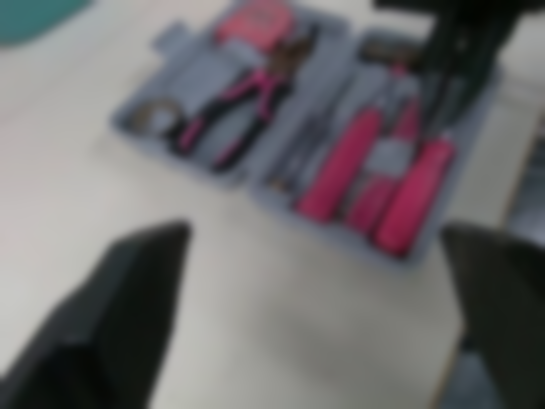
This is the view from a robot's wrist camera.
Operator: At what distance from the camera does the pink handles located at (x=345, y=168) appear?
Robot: Estimated at 24.2 centimetres.
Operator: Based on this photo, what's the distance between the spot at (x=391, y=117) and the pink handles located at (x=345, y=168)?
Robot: About 6.2 centimetres, straight-line.
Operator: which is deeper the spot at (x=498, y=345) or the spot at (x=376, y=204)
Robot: My answer is the spot at (x=376, y=204).
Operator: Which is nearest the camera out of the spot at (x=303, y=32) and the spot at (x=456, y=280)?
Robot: The spot at (x=456, y=280), by the look of it.
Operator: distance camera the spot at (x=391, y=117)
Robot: Estimated at 26.8 centimetres.
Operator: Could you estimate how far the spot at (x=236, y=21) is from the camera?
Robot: The depth is 33.3 centimetres.
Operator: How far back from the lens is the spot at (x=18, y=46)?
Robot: Its depth is about 38.6 centimetres.
